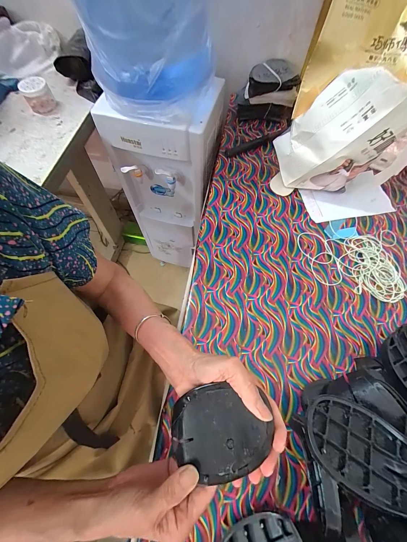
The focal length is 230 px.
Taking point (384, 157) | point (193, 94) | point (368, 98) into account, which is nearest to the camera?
point (368, 98)

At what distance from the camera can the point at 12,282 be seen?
19.2 centimetres

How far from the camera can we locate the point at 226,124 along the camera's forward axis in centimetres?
66.5

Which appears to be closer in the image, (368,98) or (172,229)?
(368,98)

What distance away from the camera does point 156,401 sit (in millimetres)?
446

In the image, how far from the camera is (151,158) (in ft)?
2.008

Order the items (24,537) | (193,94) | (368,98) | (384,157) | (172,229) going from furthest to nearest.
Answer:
1. (172,229)
2. (384,157)
3. (193,94)
4. (368,98)
5. (24,537)

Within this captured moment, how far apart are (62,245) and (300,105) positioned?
70.4 centimetres

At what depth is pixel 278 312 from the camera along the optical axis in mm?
432

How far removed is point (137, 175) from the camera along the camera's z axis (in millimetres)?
671

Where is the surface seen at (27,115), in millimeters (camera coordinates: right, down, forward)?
(-471, -418, 604)

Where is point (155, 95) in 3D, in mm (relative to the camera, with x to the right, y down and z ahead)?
(-99, -366, 470)

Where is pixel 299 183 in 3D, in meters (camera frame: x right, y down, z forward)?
(0.230, -0.210, 0.539)

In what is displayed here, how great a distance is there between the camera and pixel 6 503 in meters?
0.269

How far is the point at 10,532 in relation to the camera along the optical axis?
0.253 meters

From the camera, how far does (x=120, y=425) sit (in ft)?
1.398

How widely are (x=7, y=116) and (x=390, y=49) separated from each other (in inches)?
38.33

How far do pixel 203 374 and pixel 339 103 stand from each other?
53.0 cm

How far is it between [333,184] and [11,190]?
0.590 metres

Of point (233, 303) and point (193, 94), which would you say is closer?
point (233, 303)

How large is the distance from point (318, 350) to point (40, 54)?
1.108m

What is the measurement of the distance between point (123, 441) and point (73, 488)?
15.9 cm

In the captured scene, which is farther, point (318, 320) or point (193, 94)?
point (193, 94)
